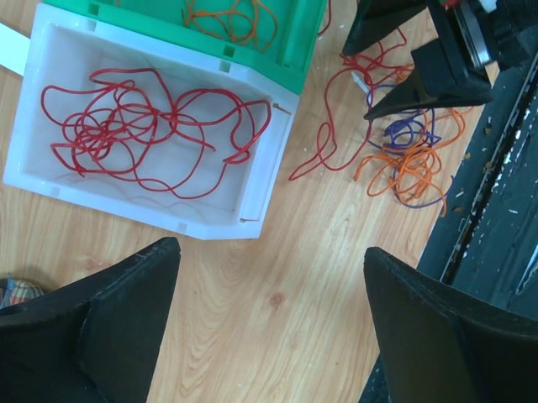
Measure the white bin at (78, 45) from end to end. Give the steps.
Real size ≈ 18.2 cm
Endpoints: (21, 92), (277, 168)
Size in the image = √((277 - 21)² + (168 - 92)²) = 267 px
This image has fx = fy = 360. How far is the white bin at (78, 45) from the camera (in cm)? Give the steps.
Depth = focal length · real size / size in the image = 360 · 18.2 / 267 = 24.5 cm
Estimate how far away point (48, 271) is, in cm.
33.1
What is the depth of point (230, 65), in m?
0.236
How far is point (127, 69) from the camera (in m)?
0.293
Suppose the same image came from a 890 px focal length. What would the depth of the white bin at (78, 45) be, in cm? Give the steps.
Depth = focal length · real size / size in the image = 890 · 18.2 / 267 = 60.7 cm
